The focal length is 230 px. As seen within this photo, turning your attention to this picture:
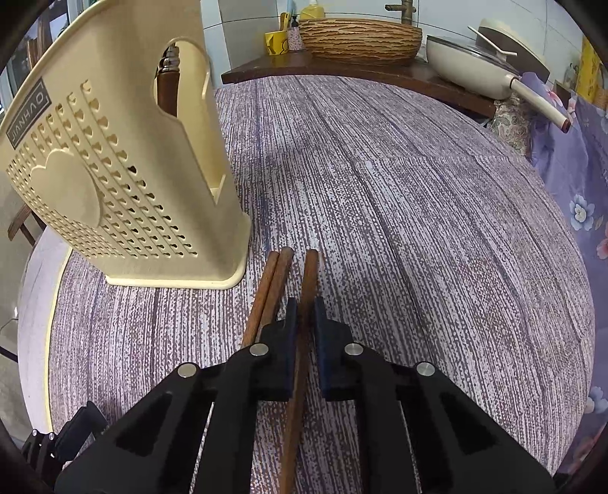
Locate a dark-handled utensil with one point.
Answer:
(169, 83)

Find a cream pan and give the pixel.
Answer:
[478, 69]

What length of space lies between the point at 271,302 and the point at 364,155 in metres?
0.16

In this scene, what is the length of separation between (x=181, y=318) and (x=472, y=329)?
18.4 centimetres

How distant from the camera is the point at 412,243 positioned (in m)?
0.15

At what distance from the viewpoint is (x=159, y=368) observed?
0.11 meters

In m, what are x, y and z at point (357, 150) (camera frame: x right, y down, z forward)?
(0.053, -0.095, 0.217)

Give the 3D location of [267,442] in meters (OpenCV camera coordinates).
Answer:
(-0.019, 0.101, 0.087)

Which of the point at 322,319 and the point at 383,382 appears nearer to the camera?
the point at 383,382

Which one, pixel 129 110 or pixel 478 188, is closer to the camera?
pixel 129 110

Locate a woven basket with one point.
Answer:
[361,38]

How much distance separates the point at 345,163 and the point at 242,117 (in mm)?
182

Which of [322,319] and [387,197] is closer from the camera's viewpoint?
[322,319]

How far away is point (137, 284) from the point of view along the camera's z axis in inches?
5.55

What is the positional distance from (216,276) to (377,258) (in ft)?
0.33

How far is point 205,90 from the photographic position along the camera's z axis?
83 mm

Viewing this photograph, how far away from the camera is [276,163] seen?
0.689 feet

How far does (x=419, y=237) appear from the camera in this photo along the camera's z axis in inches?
6.03

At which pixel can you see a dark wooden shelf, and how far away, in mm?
[265,69], 517 mm

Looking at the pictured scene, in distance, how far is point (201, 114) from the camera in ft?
0.29

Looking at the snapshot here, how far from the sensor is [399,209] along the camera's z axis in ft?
0.55
